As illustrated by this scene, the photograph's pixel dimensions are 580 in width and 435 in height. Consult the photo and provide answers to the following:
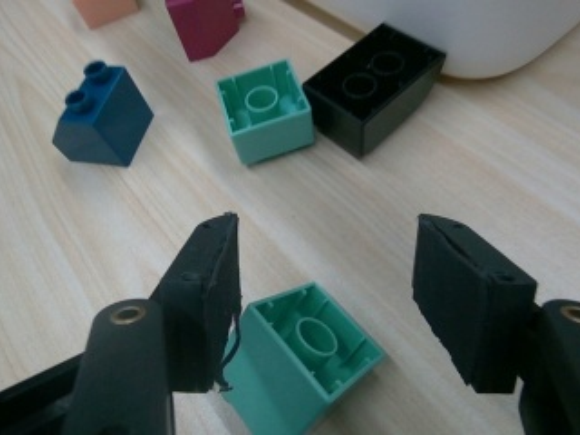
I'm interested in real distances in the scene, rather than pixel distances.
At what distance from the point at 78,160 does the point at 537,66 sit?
0.682 ft

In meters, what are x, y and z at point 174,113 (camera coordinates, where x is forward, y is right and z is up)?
(0.187, -0.055, 0.050)

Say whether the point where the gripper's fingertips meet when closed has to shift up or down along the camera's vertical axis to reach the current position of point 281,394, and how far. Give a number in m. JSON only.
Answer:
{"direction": "down", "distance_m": 0.040}

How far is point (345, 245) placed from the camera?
0.468 feet

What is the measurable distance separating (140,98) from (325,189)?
0.094 metres

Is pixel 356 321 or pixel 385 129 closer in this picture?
pixel 356 321

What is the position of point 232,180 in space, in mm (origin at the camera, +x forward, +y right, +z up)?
(163, -24, 15)

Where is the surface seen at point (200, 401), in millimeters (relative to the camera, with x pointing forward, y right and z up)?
(124, -28, -58)

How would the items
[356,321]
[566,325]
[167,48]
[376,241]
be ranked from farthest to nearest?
1. [167,48]
2. [376,241]
3. [356,321]
4. [566,325]

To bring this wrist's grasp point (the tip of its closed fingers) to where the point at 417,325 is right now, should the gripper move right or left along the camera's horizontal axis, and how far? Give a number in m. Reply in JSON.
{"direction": "right", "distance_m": 0.031}

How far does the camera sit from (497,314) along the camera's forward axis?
6.8cm

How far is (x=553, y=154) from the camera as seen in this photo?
0.488 ft

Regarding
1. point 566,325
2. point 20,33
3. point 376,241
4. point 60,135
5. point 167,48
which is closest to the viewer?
point 566,325

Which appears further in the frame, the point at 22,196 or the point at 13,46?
the point at 13,46

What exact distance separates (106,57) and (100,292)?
0.138 m

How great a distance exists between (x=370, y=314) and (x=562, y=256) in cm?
6.7

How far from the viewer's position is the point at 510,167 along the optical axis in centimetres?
14.9

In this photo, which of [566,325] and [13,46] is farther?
[13,46]

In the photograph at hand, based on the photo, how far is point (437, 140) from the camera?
15.9cm

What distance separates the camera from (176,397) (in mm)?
125

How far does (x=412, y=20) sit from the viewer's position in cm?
15.2

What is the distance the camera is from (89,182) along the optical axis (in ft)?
0.569

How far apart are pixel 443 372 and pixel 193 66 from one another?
17.8 cm

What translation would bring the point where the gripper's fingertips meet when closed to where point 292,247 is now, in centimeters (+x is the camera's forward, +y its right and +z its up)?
(3.3, -0.9, -0.5)

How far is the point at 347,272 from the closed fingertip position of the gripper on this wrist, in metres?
0.030

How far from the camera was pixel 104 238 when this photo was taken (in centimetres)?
15.8

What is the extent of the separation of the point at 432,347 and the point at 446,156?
7.4 cm
